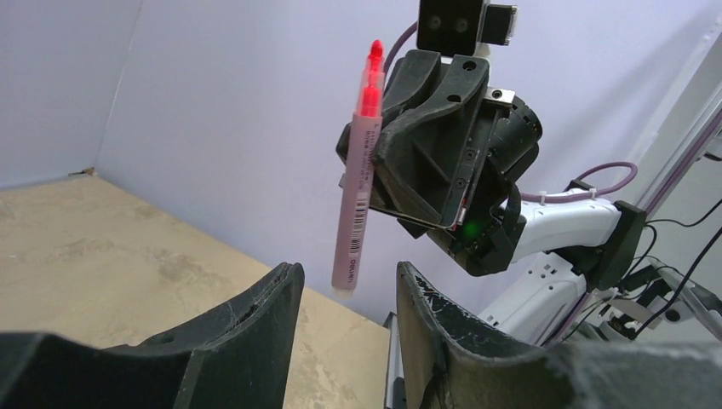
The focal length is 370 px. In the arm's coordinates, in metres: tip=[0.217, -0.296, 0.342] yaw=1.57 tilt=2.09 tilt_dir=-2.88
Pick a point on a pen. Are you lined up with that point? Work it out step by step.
Pen: pixel (353, 205)
Spot straight below the gripper: (348, 267)
Offset right in the image ≈ -0.008 m
Offset up in the image ≈ 0.003 m
Image right, in the arm's axes = (cos(yaw), sin(yaw)) = (cos(1.57), sin(1.57)) = (0.001, 1.000)
Image up, in the arm's axes = (-sin(yaw), cos(yaw)) = (-1.000, 0.001)
Move = offset right · image right + offset up · image up = -0.008 · (0.001, 1.000) + 0.003 · (-1.000, 0.001) = (-0.003, -0.008) m
New position = tip + move = (0.217, -0.296) + (-0.003, -0.008) = (0.214, -0.304) m
Length of the move = √((-0.003)² + (-0.008)²) = 0.009 m
Lined up (within 0.02 m)? 0.009 < 0.02, so yes
